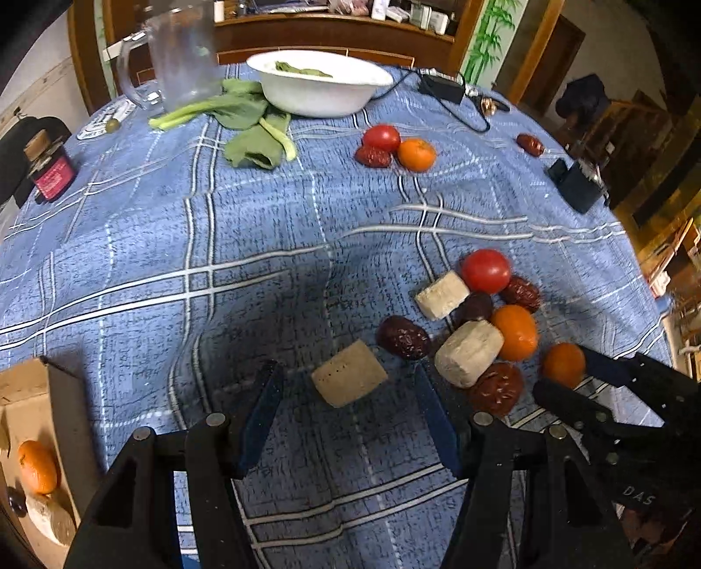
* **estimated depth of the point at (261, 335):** 12.2 centimetres
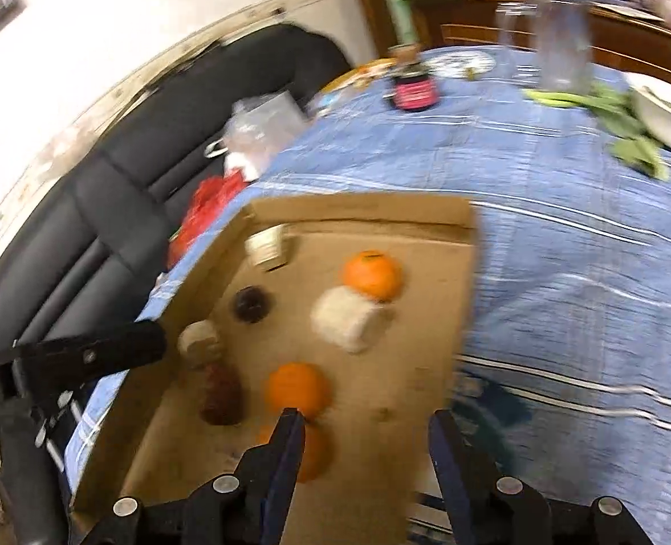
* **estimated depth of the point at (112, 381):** 25.8 centimetres
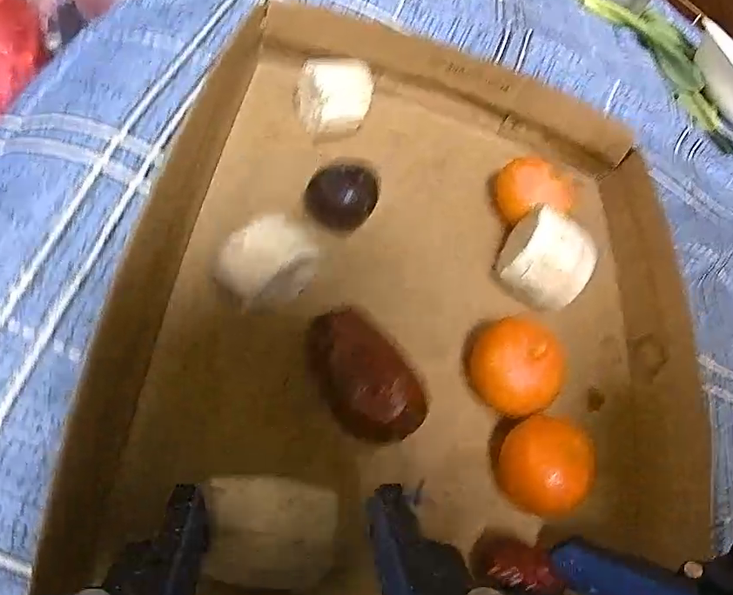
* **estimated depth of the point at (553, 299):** 20.1 centimetres
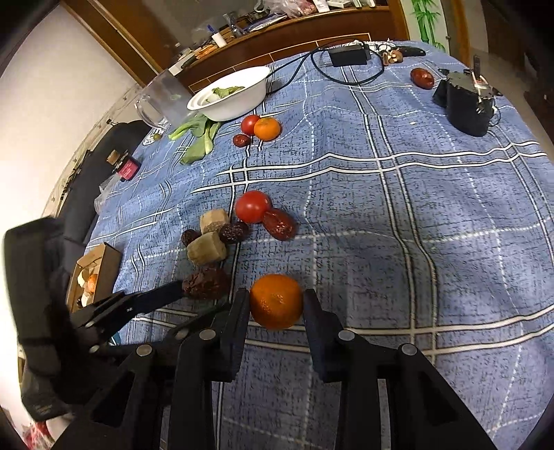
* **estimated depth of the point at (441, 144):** 14.3 centimetres
